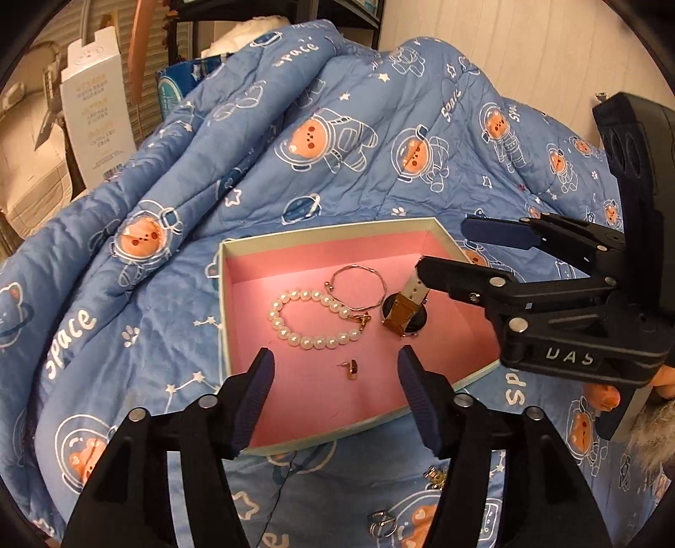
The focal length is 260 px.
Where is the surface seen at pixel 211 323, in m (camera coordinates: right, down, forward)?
(-0.099, 0.031, 0.186)

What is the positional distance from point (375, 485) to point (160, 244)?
258 mm

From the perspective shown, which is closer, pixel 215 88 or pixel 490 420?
pixel 490 420

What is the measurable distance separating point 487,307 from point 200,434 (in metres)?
0.114

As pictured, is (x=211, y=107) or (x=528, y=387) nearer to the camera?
(x=528, y=387)

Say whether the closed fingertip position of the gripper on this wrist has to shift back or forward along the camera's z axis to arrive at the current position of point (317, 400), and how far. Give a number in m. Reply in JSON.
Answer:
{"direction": "forward", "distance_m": 0.033}

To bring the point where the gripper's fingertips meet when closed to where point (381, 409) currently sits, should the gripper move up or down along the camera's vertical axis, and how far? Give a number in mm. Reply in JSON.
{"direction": "down", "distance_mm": 52}

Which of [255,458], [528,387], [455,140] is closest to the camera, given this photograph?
[255,458]

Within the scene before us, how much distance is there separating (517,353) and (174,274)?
0.833 ft

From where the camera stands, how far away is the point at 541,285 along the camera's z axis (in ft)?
0.261

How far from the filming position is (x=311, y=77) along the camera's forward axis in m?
0.255

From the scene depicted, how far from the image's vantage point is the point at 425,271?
130 millimetres

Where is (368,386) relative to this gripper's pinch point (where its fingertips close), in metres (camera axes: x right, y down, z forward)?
(0.023, 0.039, 0.043)

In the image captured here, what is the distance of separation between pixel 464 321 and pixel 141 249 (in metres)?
0.301

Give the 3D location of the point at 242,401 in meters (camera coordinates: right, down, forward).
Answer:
(-0.032, 0.039, 0.076)

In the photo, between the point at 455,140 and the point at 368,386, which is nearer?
the point at 368,386

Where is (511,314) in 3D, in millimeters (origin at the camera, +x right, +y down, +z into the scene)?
(67, 12, 83)

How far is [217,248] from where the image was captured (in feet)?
0.774

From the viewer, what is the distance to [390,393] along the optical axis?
17.2 cm

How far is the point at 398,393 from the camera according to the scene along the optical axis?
0.172 meters

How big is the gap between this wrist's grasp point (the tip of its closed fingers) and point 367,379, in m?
0.062

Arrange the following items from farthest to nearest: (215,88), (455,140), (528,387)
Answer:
(455,140) → (215,88) → (528,387)

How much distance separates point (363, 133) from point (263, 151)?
4.54 inches

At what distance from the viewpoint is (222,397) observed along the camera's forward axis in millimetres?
76

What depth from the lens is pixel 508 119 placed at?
32.7 centimetres

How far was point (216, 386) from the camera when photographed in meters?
0.155

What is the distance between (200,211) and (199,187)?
0.95 inches
